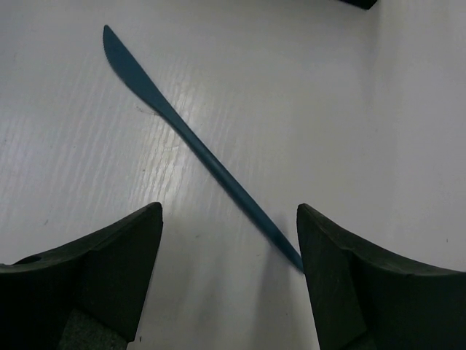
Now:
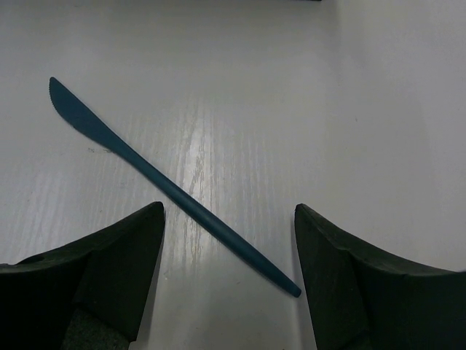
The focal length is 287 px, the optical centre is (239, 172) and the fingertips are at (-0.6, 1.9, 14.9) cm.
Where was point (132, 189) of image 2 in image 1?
[174, 154]
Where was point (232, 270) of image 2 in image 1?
[254, 243]
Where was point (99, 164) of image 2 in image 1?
[145, 124]
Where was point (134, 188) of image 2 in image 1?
[175, 153]
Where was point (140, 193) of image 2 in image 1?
[181, 158]
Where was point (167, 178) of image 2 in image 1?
[206, 148]
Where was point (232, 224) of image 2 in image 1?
[258, 201]
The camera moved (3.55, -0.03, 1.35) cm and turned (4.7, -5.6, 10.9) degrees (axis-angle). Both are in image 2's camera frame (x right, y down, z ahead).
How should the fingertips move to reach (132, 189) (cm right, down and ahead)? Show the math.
In image 1: (174, 154)
Lens distortion: small
Without the rotation = (174, 154) rotated by (-4.7, 5.6, -10.9) degrees = (203, 187)
Shift in x = 203 - 132 = 71 px
Pixels from centre = 203 - 239 = -36 px
Depth = (focal length * move right - pixels from centre * move ahead) / shift = (287 * 3.55 - (-36) * 1.35) / 71 = (1018.85 - (-48.6)) / 71 = 1067.45 / 71 = 15.0 cm
Right of the camera = (x - centre x) * depth / focal length = (132 - 239) * 15.0 / 287 = -5.6 cm
Down from the camera = (y - centre y) * depth / focal length = (189 - 172) * 15.0 / 287 = 0.9 cm
From the fingertips = (right, down, depth) - fingertips = (-5.6, 0.9, 15.0) - (-0.6, 1.9, 14.9) = (-5.0, -1.0, 0.1) cm
Between the fingers? no
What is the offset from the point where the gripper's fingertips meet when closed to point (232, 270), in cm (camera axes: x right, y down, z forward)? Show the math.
In image 1: (254, 243)
Lens distortion: small
Without the rotation = (254, 243) rotated by (-4.7, 5.6, -10.9) degrees = (299, 262)
Shift in x = 299 - 232 = 67 px
Pixels from centre = 299 - 239 = 60 px
Depth = (focal length * move right - pixels from centre * move ahead) / shift = (287 * 3.55 - 60 * 1.35) / 67 = (1018.85 - 81) / 67 = 937.85 / 67 = 14.0 cm
Right of the camera = (x - centre x) * depth / focal length = (232 - 239) * 14.0 / 287 = -0.3 cm
Down from the camera = (y - centre y) * depth / focal length = (270 - 172) * 14.0 / 287 = 4.8 cm
From the fingertips = (right, down, depth) - fingertips = (-0.3, 4.8, 14.0) - (-0.6, 1.9, 14.9) = (0.3, 2.9, -0.9) cm
Between the fingers? maybe
